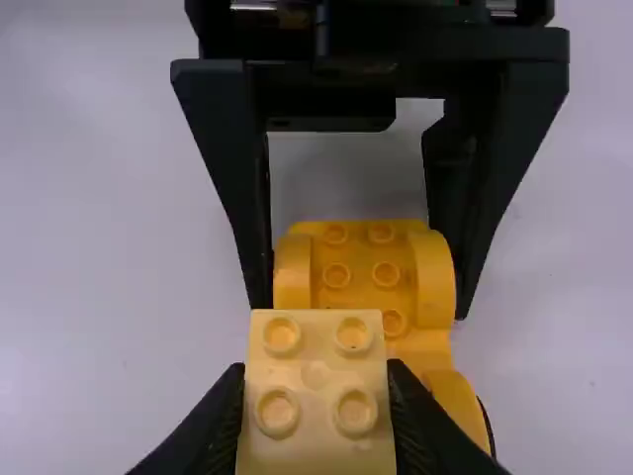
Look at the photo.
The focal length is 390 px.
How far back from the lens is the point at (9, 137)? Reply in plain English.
204 millimeters, roughly.

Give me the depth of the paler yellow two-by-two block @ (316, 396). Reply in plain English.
Its depth is about 88 millimeters.

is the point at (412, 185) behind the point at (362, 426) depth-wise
Yes.

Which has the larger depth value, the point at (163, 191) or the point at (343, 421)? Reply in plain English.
The point at (163, 191) is the more distant one.

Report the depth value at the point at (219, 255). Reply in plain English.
Depth: 163 millimeters.

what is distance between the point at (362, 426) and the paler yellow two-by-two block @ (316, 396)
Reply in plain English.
Best guess: 12 millimeters.

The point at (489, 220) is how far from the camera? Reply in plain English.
Depth: 117 millimeters.

